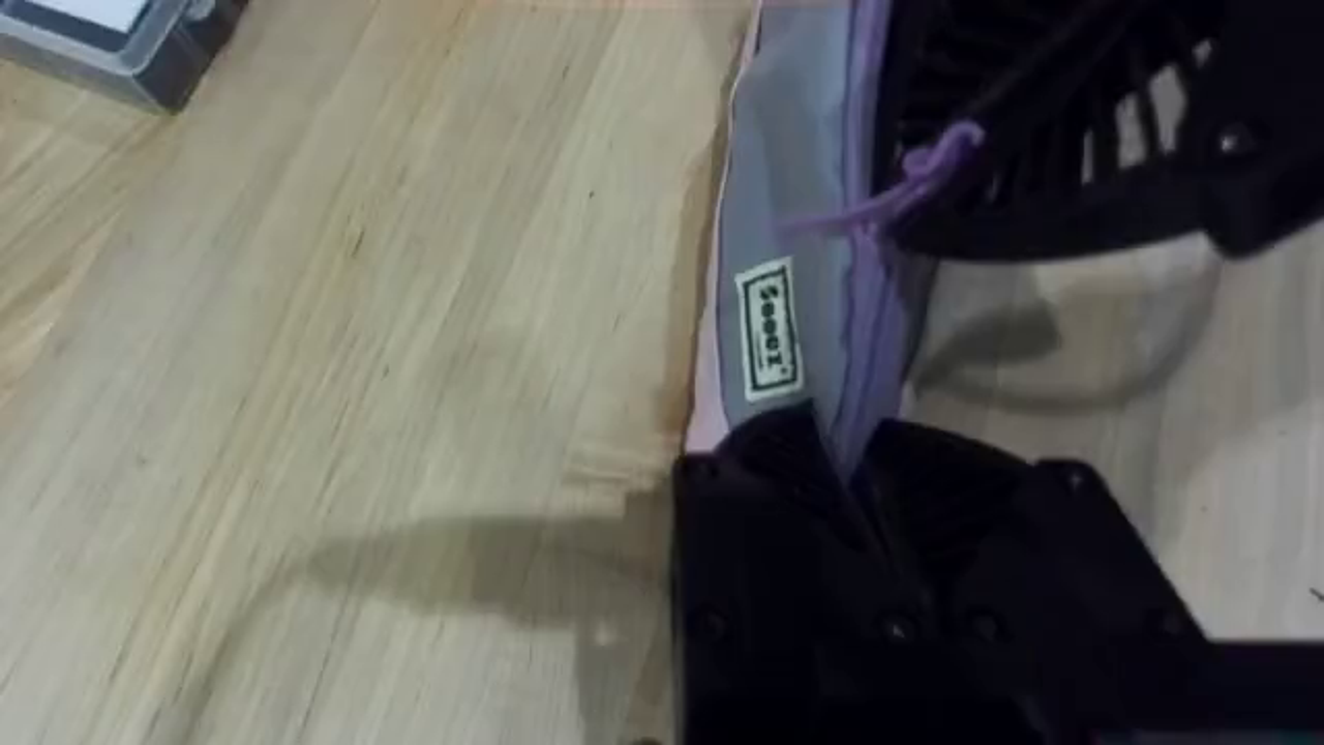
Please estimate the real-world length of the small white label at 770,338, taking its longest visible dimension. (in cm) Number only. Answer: 3.6
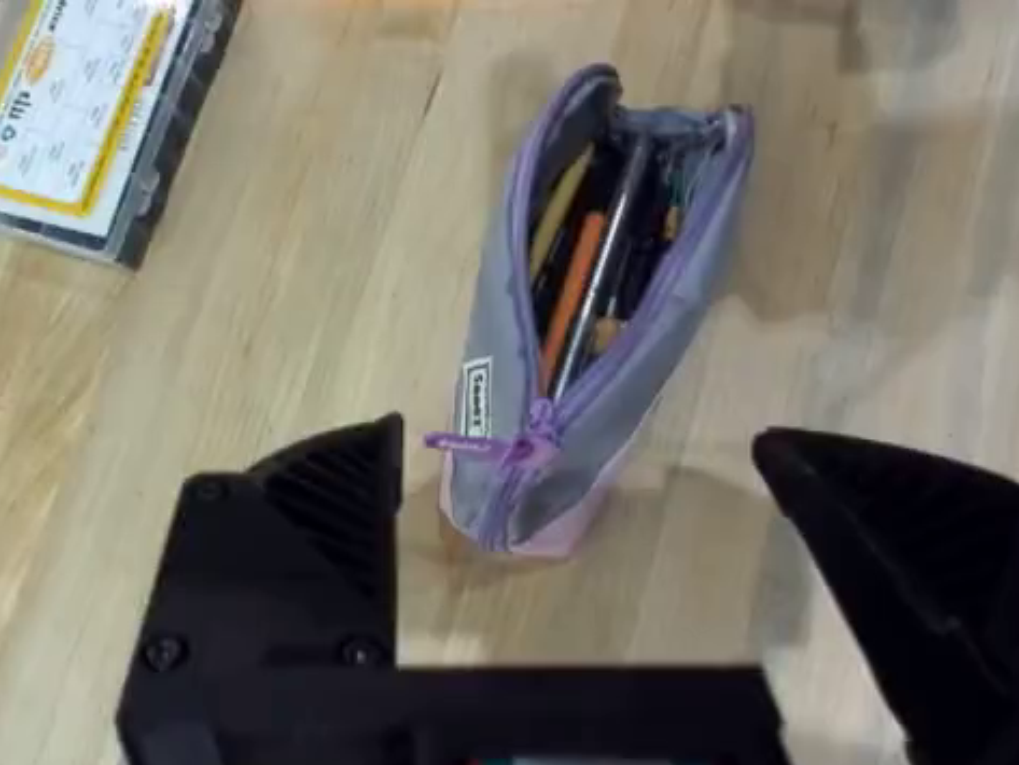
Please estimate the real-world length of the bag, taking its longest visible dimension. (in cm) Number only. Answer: 22.2
